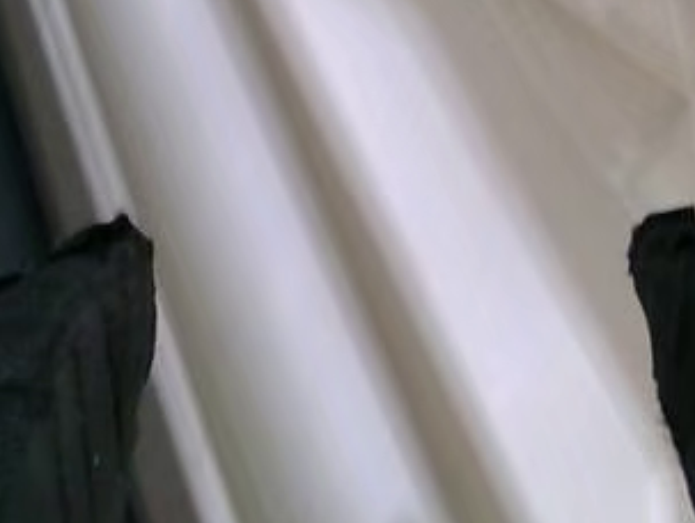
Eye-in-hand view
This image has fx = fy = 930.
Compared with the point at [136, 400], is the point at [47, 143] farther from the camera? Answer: Yes.
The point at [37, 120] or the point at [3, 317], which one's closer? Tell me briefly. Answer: Going with the point at [3, 317].
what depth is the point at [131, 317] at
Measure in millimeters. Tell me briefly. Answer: Looks like 100 millimetres.
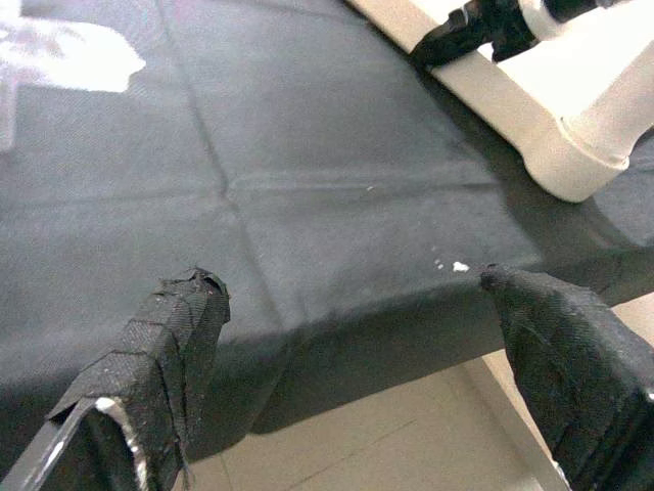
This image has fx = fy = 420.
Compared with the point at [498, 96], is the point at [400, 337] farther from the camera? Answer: No.
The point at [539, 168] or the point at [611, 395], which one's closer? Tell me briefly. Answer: Going with the point at [611, 395].
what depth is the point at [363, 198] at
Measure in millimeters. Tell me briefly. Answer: Looks like 242 millimetres.
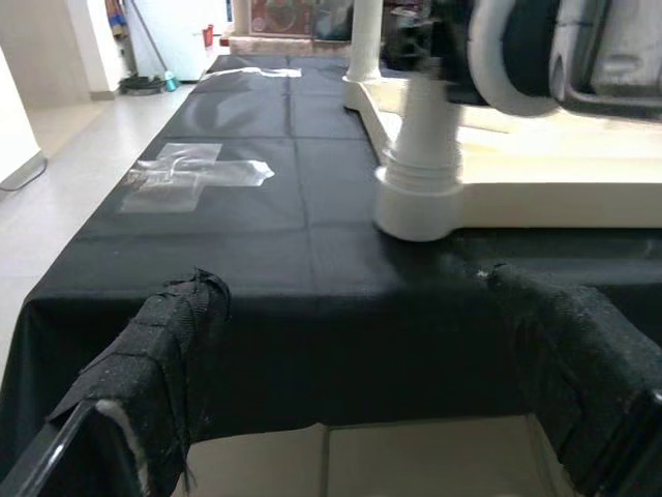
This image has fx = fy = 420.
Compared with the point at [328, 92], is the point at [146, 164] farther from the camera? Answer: No.
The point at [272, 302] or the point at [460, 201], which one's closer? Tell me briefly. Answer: Going with the point at [272, 302].
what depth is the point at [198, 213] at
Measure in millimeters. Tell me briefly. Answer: Looks like 305 millimetres.
